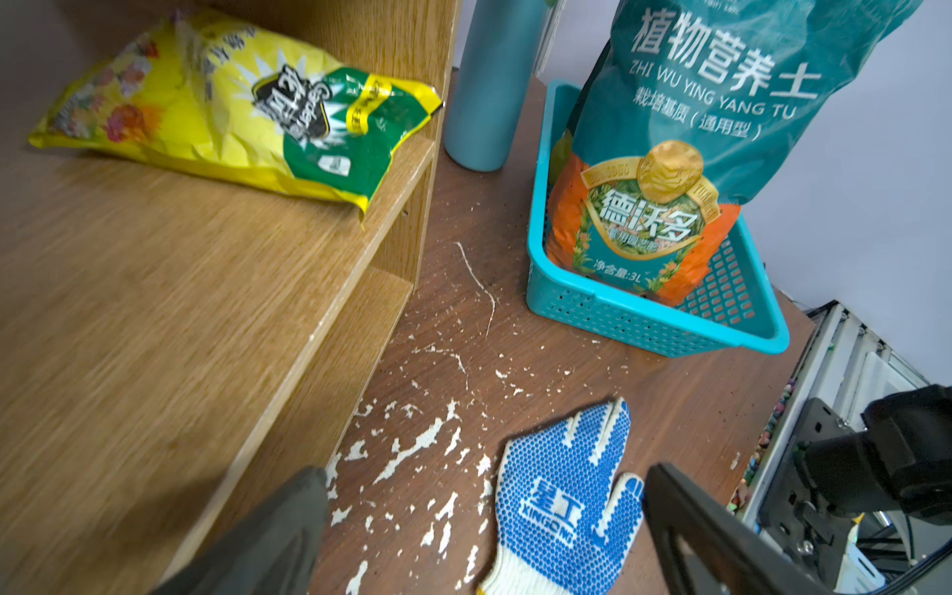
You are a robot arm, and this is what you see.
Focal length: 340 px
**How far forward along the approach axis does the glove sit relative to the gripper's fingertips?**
~3.8in

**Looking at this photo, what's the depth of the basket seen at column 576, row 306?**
~13.2in

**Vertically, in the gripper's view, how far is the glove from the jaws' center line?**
down: 7.6in

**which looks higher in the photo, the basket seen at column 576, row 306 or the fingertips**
the basket seen at column 576, row 306

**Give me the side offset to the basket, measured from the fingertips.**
right: 3.8in

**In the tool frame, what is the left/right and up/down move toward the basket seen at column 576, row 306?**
right: 3.8in and down: 3.0in

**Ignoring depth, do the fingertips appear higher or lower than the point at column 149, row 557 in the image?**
higher

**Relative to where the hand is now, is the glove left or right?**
right

